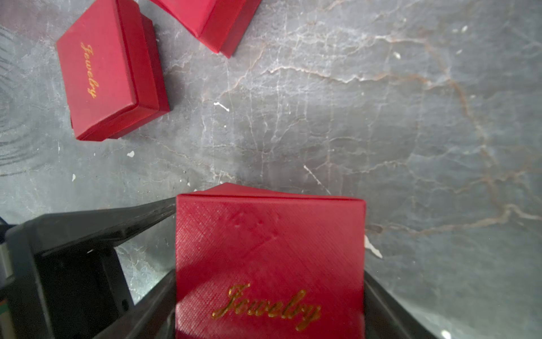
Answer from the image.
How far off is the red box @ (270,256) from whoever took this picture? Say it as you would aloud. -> eight centimetres
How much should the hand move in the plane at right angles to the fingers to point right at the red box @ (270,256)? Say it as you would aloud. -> right by zero centimetres; up by two centimetres
